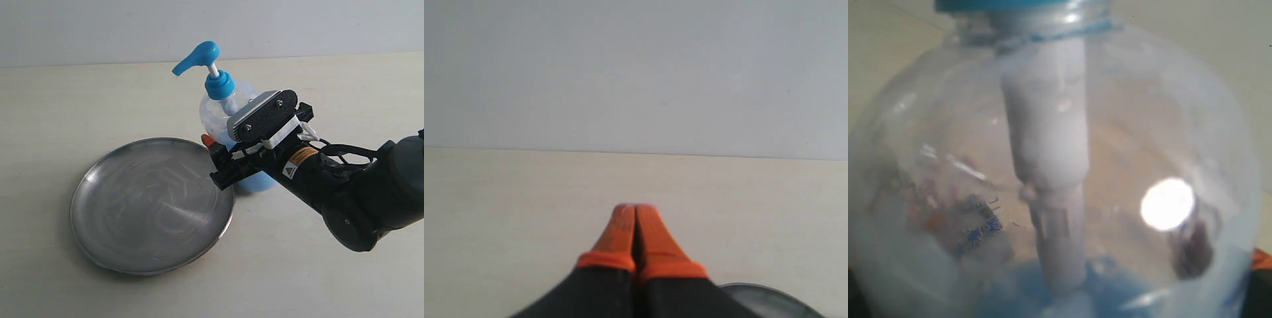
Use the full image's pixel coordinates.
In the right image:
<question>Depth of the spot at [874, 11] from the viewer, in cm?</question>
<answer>63.0 cm</answer>
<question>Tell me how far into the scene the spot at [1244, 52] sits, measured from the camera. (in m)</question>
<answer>0.388 m</answer>
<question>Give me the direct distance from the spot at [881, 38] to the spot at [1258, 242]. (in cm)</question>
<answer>59.7 cm</answer>
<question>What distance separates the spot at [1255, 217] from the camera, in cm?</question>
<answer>36.5 cm</answer>
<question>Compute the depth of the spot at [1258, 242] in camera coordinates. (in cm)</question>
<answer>34.4 cm</answer>
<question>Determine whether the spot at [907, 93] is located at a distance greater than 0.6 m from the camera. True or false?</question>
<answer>false</answer>
